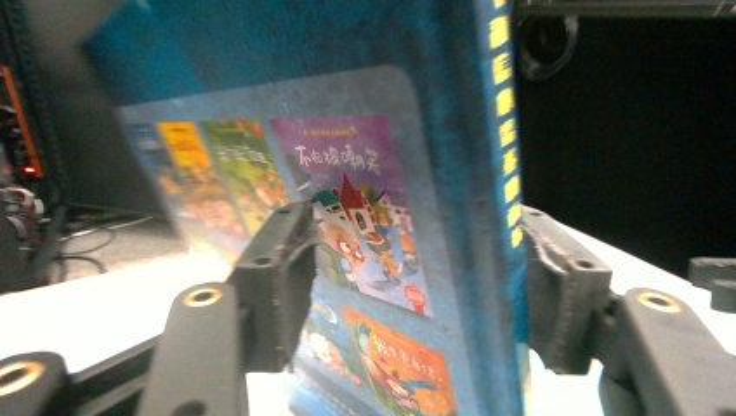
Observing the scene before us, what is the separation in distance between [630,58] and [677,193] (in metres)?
0.450

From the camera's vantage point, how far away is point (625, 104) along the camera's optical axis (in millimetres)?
1219

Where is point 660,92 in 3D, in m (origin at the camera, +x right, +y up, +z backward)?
(0.884, 0.353, -1.132)

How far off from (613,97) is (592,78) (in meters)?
0.106

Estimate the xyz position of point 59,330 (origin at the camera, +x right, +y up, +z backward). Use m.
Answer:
(-0.310, -0.122, -0.375)

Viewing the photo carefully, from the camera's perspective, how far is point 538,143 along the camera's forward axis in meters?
1.518

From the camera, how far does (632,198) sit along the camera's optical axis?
123.5 centimetres

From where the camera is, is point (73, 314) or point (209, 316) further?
point (73, 314)

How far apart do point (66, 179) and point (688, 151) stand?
2.368m

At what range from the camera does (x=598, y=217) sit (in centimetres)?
134.5

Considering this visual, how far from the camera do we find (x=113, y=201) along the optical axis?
1.697 metres

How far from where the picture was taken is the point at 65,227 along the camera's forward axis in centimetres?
167.4

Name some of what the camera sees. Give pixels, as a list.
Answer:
- book [408, 193]

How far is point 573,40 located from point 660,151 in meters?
0.499

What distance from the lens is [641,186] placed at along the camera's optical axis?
1210 millimetres

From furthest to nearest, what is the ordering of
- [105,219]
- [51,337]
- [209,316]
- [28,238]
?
[105,219] > [28,238] > [51,337] > [209,316]

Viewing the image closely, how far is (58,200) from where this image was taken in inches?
66.02

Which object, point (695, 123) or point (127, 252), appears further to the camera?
point (127, 252)
